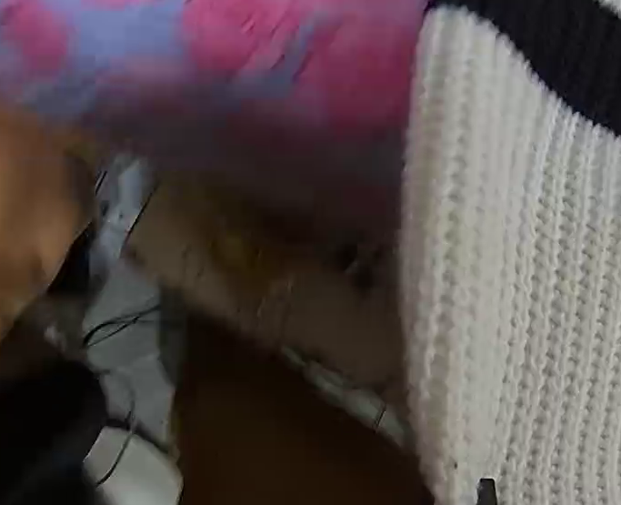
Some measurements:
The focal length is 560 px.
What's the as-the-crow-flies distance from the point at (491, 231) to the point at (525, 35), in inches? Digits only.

2.0

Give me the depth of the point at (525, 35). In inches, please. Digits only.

4.6

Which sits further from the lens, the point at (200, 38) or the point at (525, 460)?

point at (200, 38)

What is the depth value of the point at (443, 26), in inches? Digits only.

4.4

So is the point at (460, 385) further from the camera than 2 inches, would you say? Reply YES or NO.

YES.

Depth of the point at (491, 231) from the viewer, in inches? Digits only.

4.2

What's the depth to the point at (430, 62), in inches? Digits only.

4.3

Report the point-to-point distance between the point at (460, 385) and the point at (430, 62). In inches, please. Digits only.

2.6

